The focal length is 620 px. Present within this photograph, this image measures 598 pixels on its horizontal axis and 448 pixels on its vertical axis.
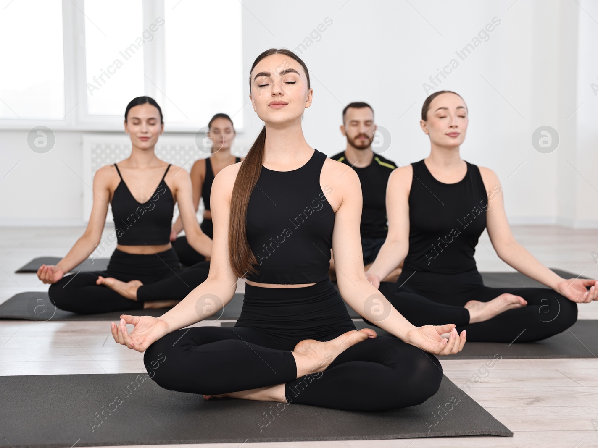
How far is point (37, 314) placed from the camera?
257 cm

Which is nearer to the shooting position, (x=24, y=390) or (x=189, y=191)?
(x=24, y=390)

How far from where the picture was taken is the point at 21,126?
570cm

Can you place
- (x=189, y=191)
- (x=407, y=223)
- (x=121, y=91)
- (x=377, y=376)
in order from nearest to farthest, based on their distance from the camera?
(x=377, y=376) → (x=407, y=223) → (x=189, y=191) → (x=121, y=91)

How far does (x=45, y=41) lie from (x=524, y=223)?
196 inches

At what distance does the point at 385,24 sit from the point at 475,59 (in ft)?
3.12

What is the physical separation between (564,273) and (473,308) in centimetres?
163

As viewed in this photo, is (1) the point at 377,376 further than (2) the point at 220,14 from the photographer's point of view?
No

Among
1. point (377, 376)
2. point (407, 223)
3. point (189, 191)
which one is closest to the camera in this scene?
point (377, 376)

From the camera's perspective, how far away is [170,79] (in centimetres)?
595

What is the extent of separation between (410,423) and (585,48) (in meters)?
5.26

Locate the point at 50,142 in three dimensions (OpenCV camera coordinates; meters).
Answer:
(-2.34, -0.77, 5.77)

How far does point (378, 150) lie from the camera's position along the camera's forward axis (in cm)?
612

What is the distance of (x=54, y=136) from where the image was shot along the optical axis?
5785 millimetres

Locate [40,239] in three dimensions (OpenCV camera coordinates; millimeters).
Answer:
(-2104, 126, 4994)

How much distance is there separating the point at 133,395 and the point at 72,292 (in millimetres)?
1112

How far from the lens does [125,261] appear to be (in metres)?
2.79

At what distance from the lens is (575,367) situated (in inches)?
76.0

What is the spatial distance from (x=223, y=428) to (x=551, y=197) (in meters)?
5.62

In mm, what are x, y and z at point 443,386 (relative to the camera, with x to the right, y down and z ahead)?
(402, 450, 1712)

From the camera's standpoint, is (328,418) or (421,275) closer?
(328,418)

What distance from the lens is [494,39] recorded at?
6.02 metres

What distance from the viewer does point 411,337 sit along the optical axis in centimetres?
148
